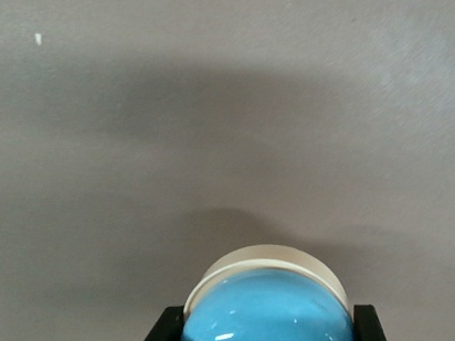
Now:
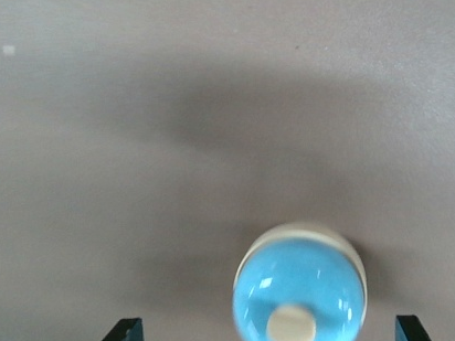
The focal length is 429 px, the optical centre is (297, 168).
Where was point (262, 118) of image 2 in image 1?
[320, 97]
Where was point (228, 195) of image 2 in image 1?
[287, 180]
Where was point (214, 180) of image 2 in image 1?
[272, 165]
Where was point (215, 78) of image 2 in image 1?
[269, 59]
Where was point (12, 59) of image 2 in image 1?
[41, 50]
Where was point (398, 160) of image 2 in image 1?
out of view
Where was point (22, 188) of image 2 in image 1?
[60, 189]
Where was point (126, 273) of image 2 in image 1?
[181, 269]
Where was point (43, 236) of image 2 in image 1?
[86, 239]
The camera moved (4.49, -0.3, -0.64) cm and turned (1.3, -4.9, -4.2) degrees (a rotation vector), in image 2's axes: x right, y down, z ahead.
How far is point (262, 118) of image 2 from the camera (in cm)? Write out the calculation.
Match in image 1: (320, 97)
Lens distortion: small
Without the rotation = (320, 97) rotated by (-1.3, 4.9, 4.2) degrees = (362, 110)
Disparity in x = 362 − 262 = 100 px
Pixels from centre = 362 − 297 = 65 px
Depth = (focal length × move right − pixels from centre × move ahead) / disparity = (429 × 4.49 − 65 × (-0.64)) / 100 = (1926.21 − (-41.6)) / 100 = 1967.81 / 100 = 19.7 cm
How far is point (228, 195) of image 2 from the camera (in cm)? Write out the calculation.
Match in image 1: (287, 180)
Lens distortion: small
Without the rotation = (287, 180) rotated by (-1.3, 4.9, 4.2) degrees = (322, 190)
Disparity in x = 322 − 228 = 94 px
Pixels from centre = 322 − 297 = 25 px
Depth = (focal length × move right − pixels from centre × move ahead) / disparity = (429 × 4.49 − 25 × (-0.64)) / 94 = (1926.21 − (-16)) / 94 = 1942.21 / 94 = 20.7 cm
